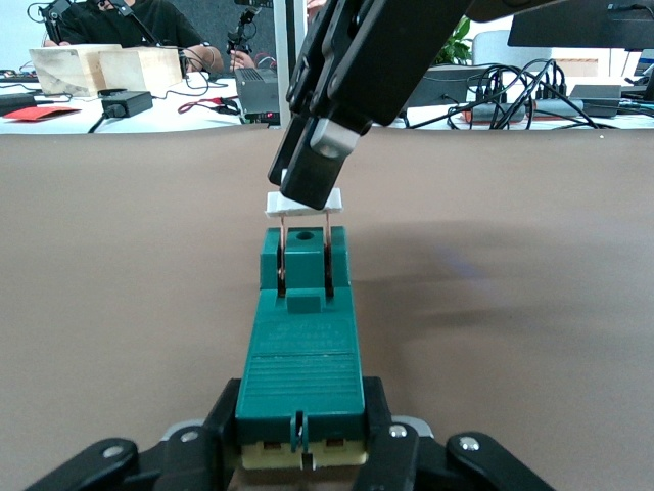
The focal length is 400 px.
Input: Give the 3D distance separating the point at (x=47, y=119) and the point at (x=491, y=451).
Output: Approx. 814 millimeters.
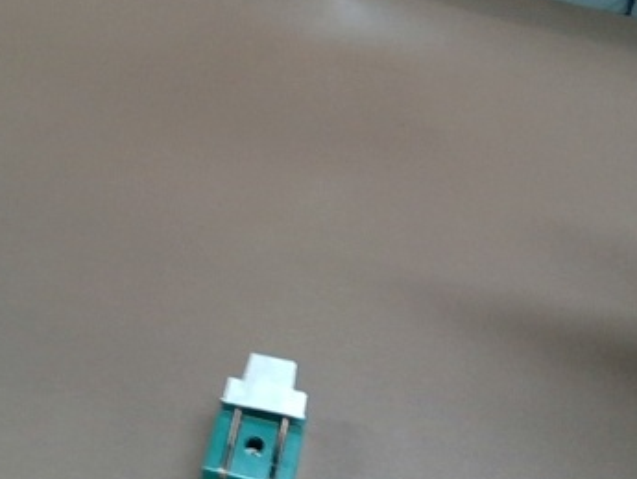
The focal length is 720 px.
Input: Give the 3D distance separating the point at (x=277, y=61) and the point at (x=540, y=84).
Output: Approx. 192 millimeters.
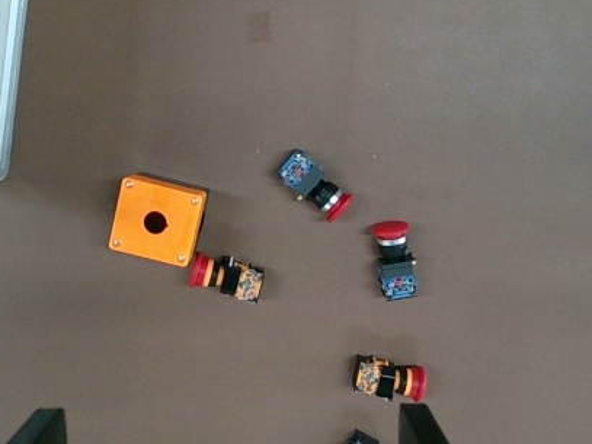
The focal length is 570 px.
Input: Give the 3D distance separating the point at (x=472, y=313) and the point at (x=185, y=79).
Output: Approx. 394 millimeters.
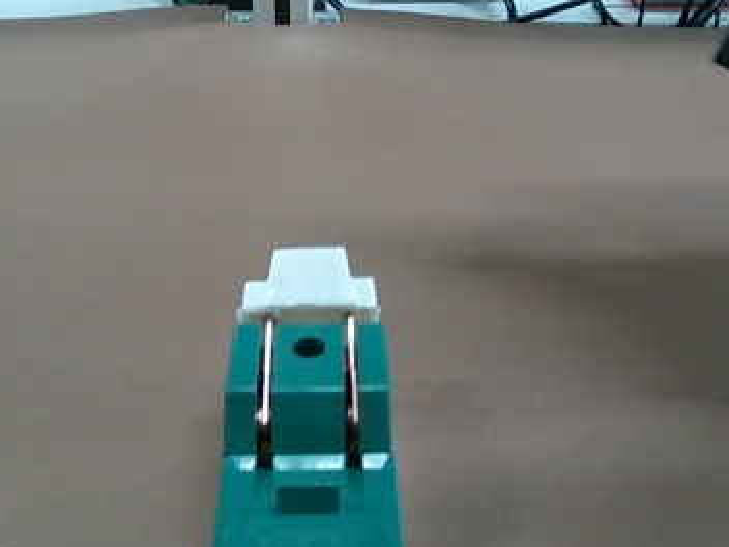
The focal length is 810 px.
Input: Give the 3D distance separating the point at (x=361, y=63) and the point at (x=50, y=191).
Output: Approx. 222 millimeters.
